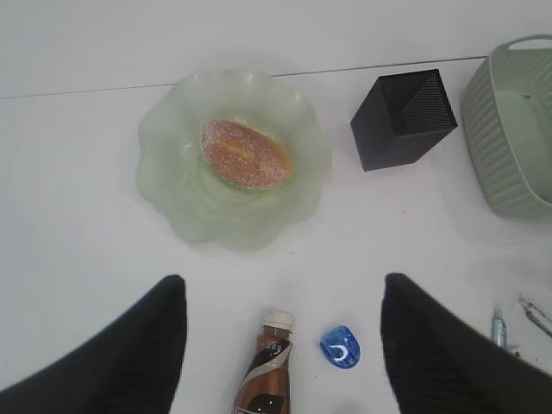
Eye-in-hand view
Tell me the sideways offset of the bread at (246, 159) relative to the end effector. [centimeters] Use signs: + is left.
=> 3.8
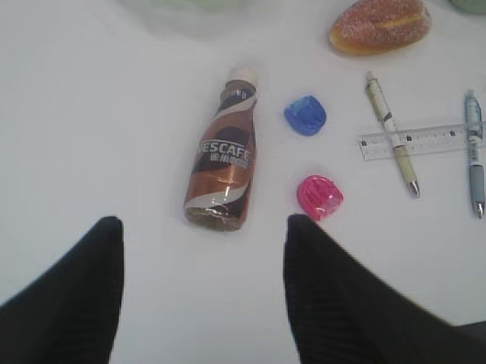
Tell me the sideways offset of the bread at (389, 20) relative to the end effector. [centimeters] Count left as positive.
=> -20.0
